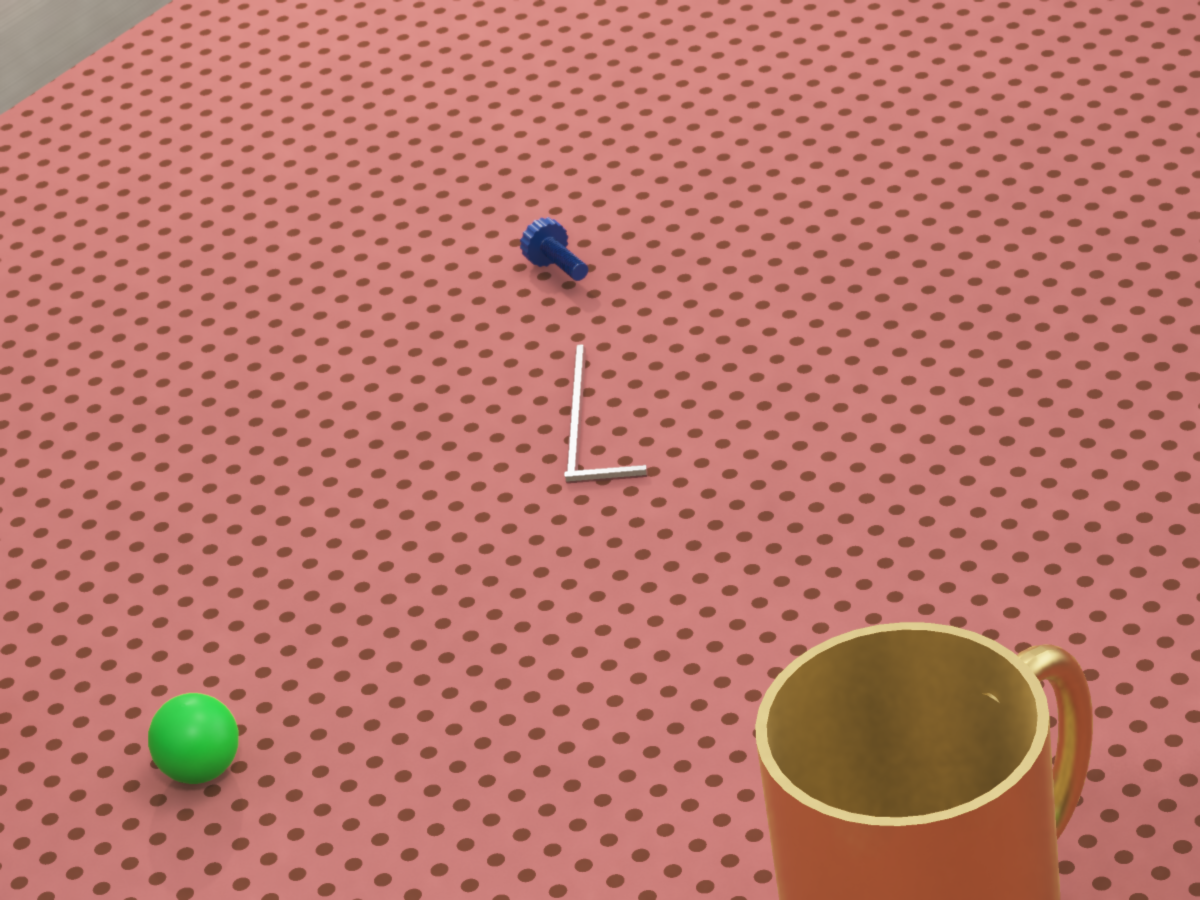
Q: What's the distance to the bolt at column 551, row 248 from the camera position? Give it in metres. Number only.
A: 1.193
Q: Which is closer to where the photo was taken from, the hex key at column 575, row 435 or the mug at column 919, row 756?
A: mug
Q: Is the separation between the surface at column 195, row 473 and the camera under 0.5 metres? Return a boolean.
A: False
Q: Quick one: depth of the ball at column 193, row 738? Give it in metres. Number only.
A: 0.979
